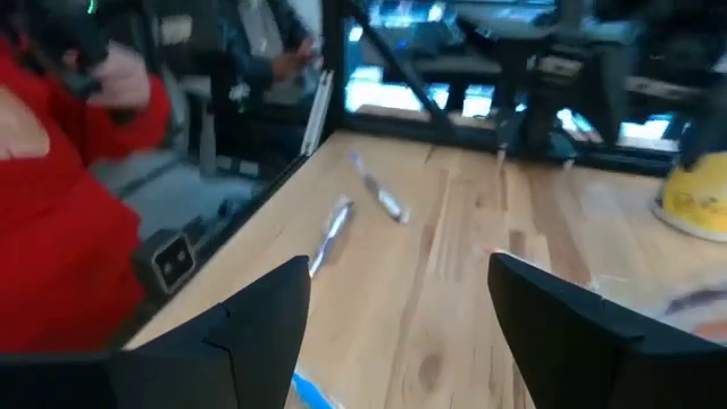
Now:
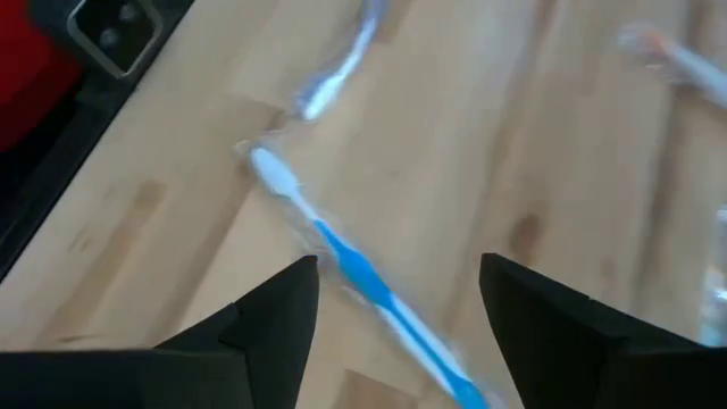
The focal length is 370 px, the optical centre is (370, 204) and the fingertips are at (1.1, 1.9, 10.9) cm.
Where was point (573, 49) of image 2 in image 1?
[446, 258]
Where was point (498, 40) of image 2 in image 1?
[401, 256]
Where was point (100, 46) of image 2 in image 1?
[163, 273]
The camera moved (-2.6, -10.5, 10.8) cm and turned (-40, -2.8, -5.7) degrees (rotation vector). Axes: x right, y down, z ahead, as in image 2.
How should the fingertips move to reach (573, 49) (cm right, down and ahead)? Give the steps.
Same point in image 1: (446, 258)
Lens distortion: small
Without the rotation = (446, 258) rotated by (40, 2.8, 5.7) degrees = (487, -14)
Disparity in x = 487 - 573 = -86 px
Pixels from centre = 487 - 370 = 117 px
Depth = (focal length * move right - pixels from centre * move ahead) / disparity = (370 * (-2.6) - 117 * 10.8) / (-86) = (-962 - 1263.6) / (-86) = -2225.6 / (-86) = 25.9 cm
Right of the camera: about 14.4 cm
Down from the camera: about -10.9 cm
From the fingertips = (right, down, depth) - fingertips = (14.4, -10.9, 25.9) - (1.1, 1.9, 10.9) = (13.3, -12.8, 15.0) cm
Between the fingers? no
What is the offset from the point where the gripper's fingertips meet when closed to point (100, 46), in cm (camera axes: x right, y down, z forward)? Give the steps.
Same point in image 1: (163, 273)
Lens distortion: small
Without the rotation = (163, 273) rotated by (40, 2.8, 5.7) degrees = (166, -27)
Disparity in y = -27 - 46 = -73 px
Pixels from centre = -27 - 204 = -231 px
Depth = (focal length * move down - pixels from centre * move ahead) / disparity = (370 * (-10.5) - (-231) * 10.8) / (-73) = (-3885 - (-2494.8)) / (-73) = -1390.2 / (-73) = 19.0 cm
Right of the camera: about -14.1 cm
Down from the camera: about -8.2 cm
From the fingertips = (right, down, depth) - fingertips = (-14.1, -8.2, 19.0) - (1.1, 1.9, 10.9) = (-15.2, -10.1, 8.1) cm
Between the fingers? no
